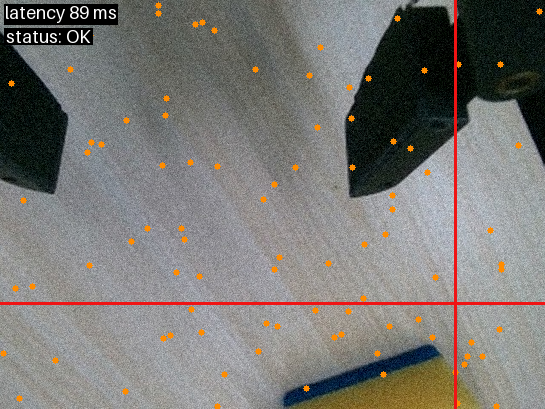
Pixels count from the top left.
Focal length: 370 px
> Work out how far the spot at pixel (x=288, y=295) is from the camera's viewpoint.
It's roughly 15.3 cm from the lens.
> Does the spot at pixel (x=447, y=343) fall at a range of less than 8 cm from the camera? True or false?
false
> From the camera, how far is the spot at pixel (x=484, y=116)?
14.2 cm or so.
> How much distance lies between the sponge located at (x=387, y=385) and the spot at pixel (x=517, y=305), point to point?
That's roughly 6.5 cm.
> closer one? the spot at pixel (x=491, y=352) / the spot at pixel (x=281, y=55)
The spot at pixel (x=281, y=55), by the look of it.
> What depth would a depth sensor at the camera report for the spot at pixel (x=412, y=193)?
14.7 cm, roughly.
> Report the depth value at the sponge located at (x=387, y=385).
Maybe 14.8 cm.
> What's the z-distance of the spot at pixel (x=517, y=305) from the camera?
It's 16.2 cm away.
